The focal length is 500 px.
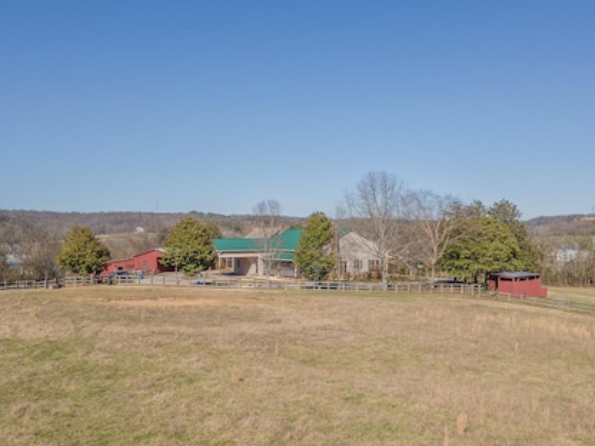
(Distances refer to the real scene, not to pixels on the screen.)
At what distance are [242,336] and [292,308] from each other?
11.4m

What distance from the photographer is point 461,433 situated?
1382 cm

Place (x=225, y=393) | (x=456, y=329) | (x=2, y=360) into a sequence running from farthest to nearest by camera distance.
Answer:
1. (x=456, y=329)
2. (x=2, y=360)
3. (x=225, y=393)

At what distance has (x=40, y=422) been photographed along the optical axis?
15395mm

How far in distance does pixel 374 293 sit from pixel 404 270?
28178 mm

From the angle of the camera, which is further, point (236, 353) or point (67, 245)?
point (67, 245)

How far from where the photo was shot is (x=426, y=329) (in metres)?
30.1

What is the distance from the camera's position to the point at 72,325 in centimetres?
2957

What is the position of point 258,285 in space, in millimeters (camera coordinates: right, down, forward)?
(-4119, 6839, 53880)

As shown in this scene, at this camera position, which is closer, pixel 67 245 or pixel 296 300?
pixel 296 300

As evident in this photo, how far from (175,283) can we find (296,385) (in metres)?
39.8

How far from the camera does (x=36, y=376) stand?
2024 cm

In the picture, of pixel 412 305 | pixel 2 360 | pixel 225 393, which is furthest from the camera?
pixel 412 305

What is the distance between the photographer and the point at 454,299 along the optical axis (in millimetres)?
45000

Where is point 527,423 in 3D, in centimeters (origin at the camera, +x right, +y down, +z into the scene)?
(716, 628, 1464)

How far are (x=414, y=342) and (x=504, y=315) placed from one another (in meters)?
13.8

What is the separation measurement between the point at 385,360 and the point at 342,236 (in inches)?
1963

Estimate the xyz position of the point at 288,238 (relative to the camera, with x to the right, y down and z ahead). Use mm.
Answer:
(-1238, 2451, 75870)

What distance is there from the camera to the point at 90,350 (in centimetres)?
2401

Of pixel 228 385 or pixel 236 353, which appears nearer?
pixel 228 385

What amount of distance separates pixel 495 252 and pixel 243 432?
47498 mm

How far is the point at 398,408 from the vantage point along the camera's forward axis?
16139mm

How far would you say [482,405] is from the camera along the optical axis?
53.0 ft
